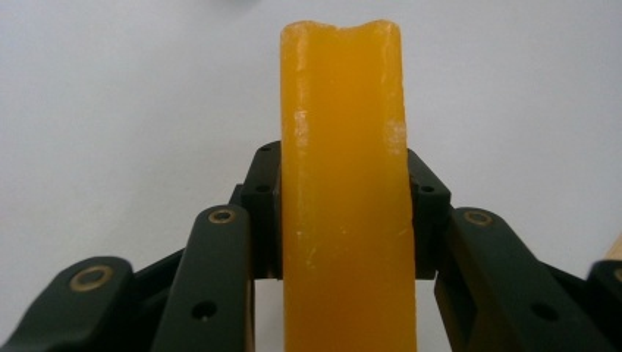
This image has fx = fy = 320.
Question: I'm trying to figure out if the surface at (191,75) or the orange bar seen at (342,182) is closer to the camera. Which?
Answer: Looks like the orange bar seen at (342,182).

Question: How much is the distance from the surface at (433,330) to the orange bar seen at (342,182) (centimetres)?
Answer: They're about 12.7cm apart.

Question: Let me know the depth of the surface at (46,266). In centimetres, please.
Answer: I'd estimate 16.4cm.

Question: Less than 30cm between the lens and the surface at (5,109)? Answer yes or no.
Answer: Yes

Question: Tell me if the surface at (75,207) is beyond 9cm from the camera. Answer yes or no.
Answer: Yes

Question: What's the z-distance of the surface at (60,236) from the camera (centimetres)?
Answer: The camera is 16.7cm from the surface at (60,236).

